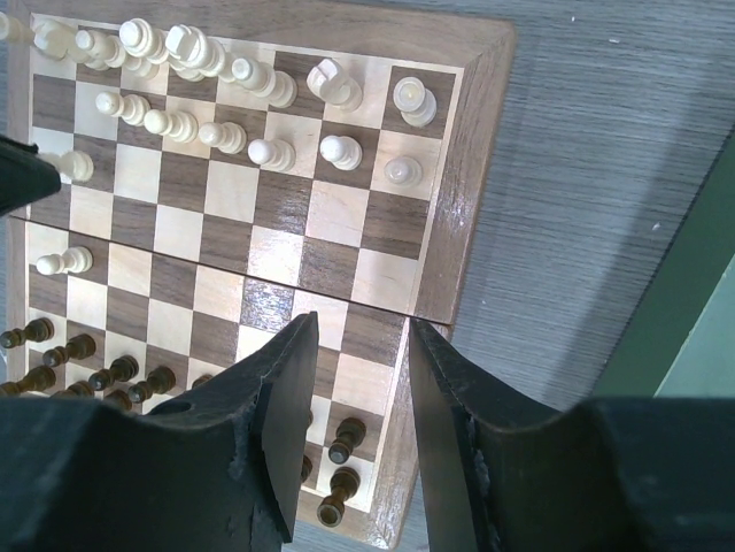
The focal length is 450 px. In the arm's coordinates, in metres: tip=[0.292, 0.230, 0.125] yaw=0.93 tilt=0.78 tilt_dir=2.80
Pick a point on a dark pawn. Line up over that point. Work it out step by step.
Dark pawn: at (80, 347)
Where the gripper would land: (408, 290)
Error right in the image ≈ -0.205 m
Error up in the image ≈ -0.047 m
Image right, in the arm's axes = (cos(yaw), sin(yaw)) = (cos(0.93), sin(0.93)) = (0.598, 0.802)
Image up, in the arm's axes = (-sin(yaw), cos(yaw)) = (-0.802, 0.598)
Move = error right × image right + error up × image up = -0.205 × (0.598, 0.802) + (-0.047) × (-0.802, 0.598) = (-0.085, -0.193) m
Goal = tip + move = (0.292, 0.230) + (-0.085, -0.193) = (0.207, 0.037) m
Distance to move = √((-0.085)² + (-0.193)²) = 0.211 m
Lined up before the move (within 0.02 m)? 0.211 ≥ 0.02, so no
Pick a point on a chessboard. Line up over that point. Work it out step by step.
Chessboard: at (204, 238)
Where the gripper would land: (408, 290)
Error right in the image ≈ -0.115 m
Error up in the image ≈ 0.024 m
Image right, in the arm's axes = (cos(yaw), sin(yaw)) = (cos(0.93), sin(0.93)) = (0.598, 0.802)
Image up, in the arm's axes = (-sin(yaw), cos(yaw)) = (-0.802, 0.598)
Move = error right × image right + error up × image up = -0.115 × (0.598, 0.802) + 0.024 × (-0.802, 0.598) = (-0.088, -0.078) m
Goal = tip + move = (0.292, 0.230) + (-0.088, -0.078) = (0.204, 0.152) m
Distance to move = √((-0.088)² + (-0.078)²) = 0.118 m
Lined up before the move (within 0.02 m)? 0.118 ≥ 0.02, so no
